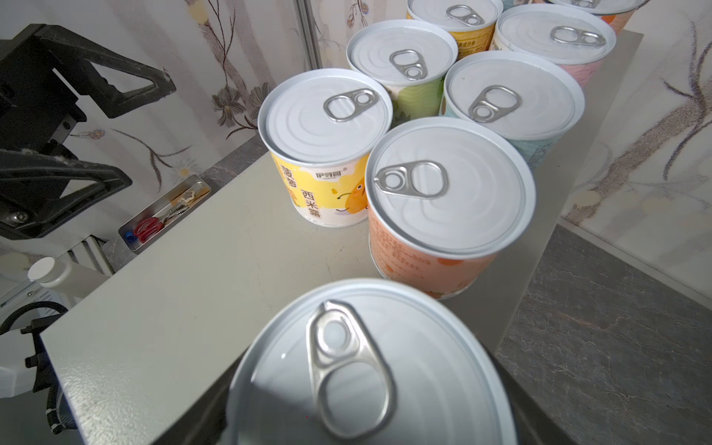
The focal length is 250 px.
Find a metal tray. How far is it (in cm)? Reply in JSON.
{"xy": [161, 206], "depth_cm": 62.6}
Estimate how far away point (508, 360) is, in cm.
43.1
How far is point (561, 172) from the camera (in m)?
0.19
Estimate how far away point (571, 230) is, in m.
0.56
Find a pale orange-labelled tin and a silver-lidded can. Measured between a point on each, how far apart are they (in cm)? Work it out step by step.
Pale orange-labelled tin: pixel (468, 19), depth ≈ 19.3 cm
Silver-lidded can: pixel (367, 365), depth ≈ 7.6 cm
Gap across the image ≈ 19.8 cm
Depth gap = 19.3 − 7.6 = 11.7 cm
Straight-line distance = √(gap across the image² + depth gap²) = √(19.8² + 11.7²) = 23.0 cm
